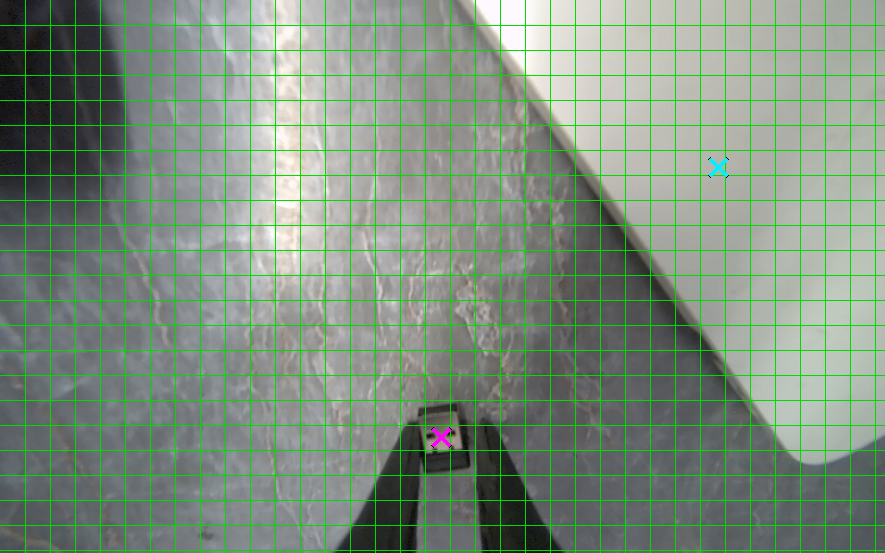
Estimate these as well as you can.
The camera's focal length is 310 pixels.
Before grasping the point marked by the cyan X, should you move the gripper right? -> Yep.
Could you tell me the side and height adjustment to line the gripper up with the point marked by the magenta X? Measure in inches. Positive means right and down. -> -0.1, -0.3
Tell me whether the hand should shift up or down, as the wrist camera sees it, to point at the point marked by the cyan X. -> up
